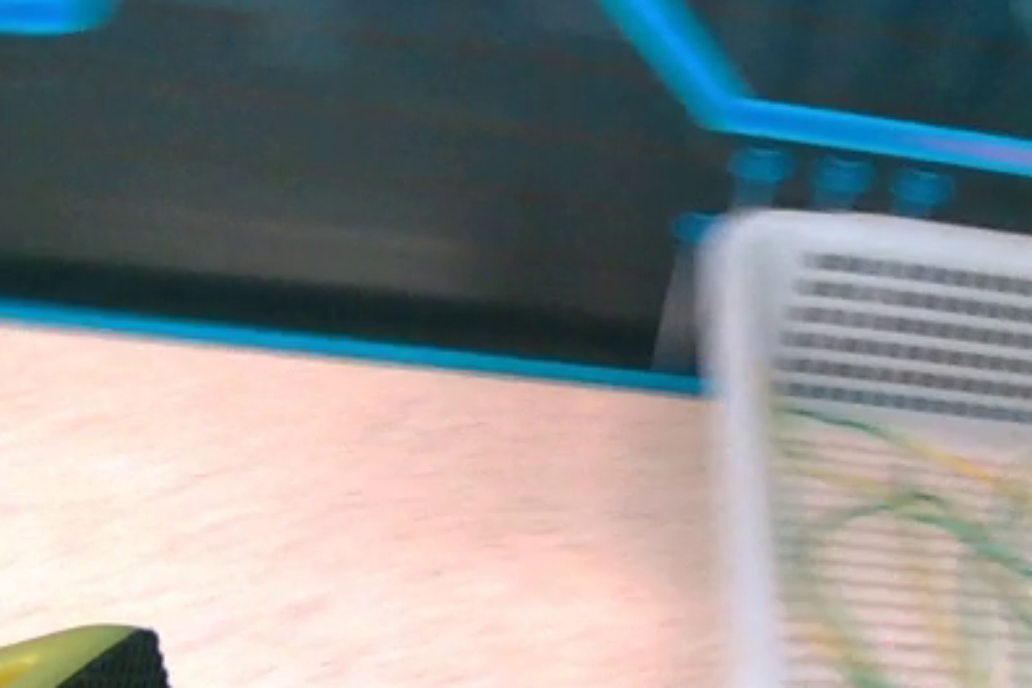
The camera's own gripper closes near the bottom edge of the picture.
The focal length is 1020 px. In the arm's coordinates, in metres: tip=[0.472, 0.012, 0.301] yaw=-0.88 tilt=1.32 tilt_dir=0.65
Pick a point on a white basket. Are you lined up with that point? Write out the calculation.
White basket: at (989, 345)
Where the gripper would land if it went straight down: below the picture
Gap right in the picture ≈ 0.201 m
Gap up in the picture ≈ 0.307 m
Picture right, in the arm's axes = (cos(yaw), sin(yaw)) = (cos(-0.88), sin(-0.88)) = (0.637, -0.771)
Picture up, in the arm's axes = (-sin(yaw), cos(yaw)) = (0.771, 0.637)
Move = gap right * picture right + gap up * picture up = 0.201 * (0.637, -0.771) + 0.307 * (0.771, 0.637) = (0.365, 0.041) m
New position = tip + move = (0.472, 0.012) + (0.365, 0.041) = (0.837, 0.053) m
Distance to move = sqrt(0.365^2 + 0.041^2) = 0.367 m
Lined up (within 0.02 m)? 0.367 >= 0.02, so no
